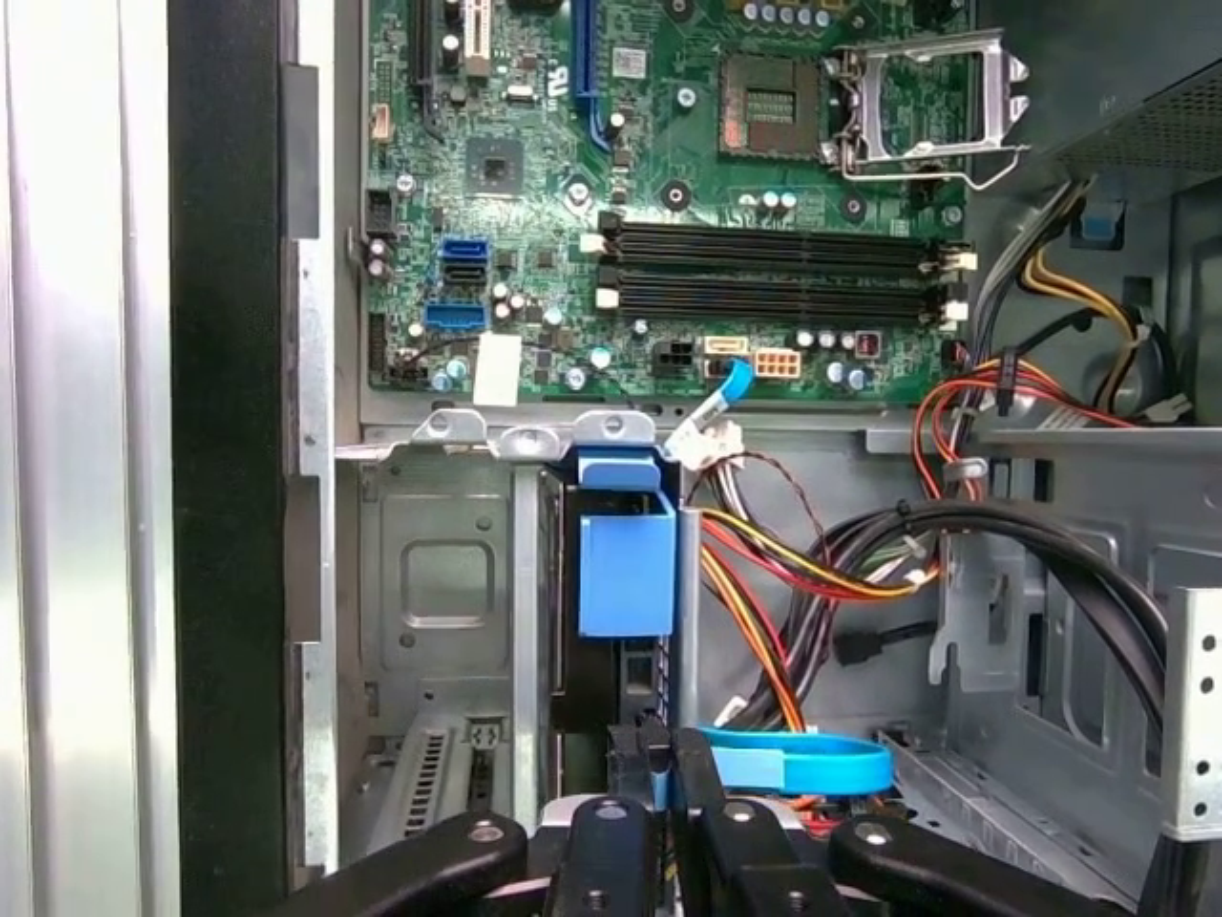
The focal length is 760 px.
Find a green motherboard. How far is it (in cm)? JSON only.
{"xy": [604, 186], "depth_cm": 29.5}
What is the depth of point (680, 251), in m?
0.293
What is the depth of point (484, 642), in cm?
31.1
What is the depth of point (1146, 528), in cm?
22.4
